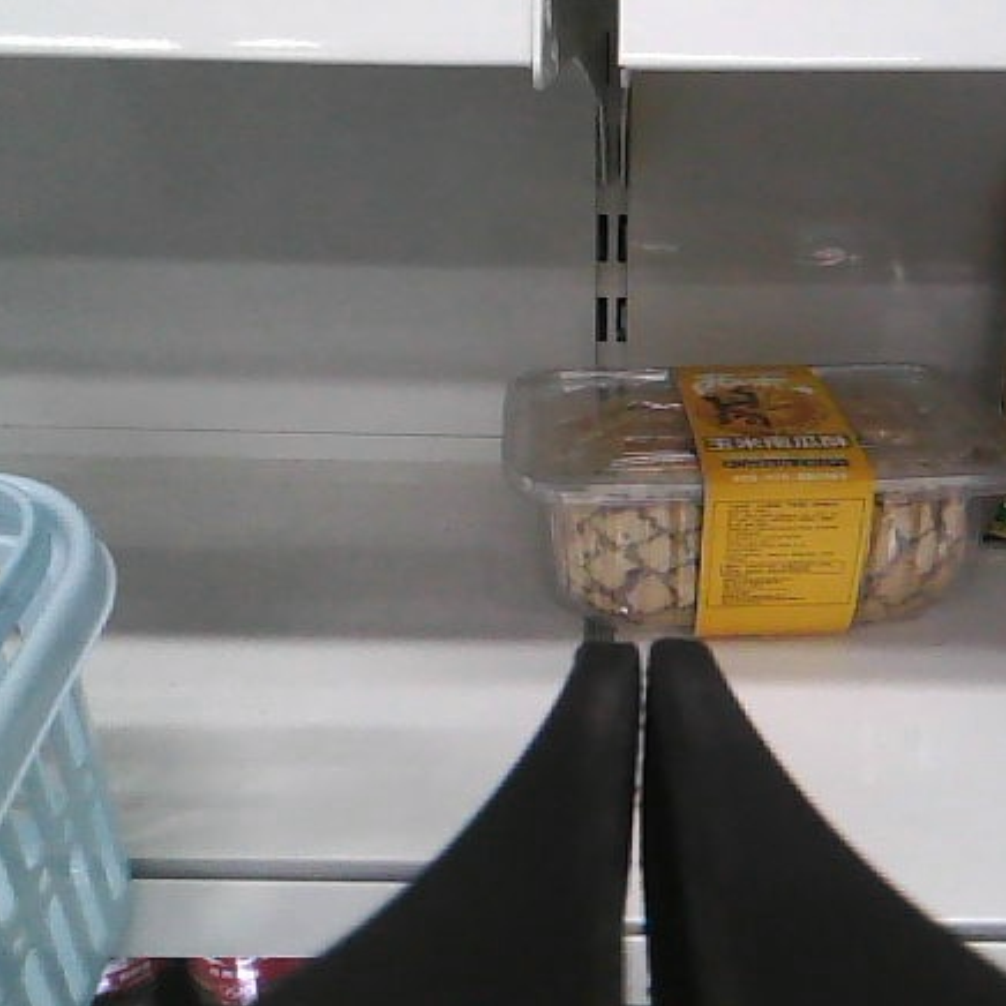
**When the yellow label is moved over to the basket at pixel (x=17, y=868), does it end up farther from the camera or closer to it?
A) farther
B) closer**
B)

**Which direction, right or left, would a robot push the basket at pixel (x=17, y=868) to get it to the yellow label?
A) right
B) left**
A)

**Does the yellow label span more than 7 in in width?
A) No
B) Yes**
A)

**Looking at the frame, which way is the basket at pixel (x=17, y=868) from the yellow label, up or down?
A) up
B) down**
B)

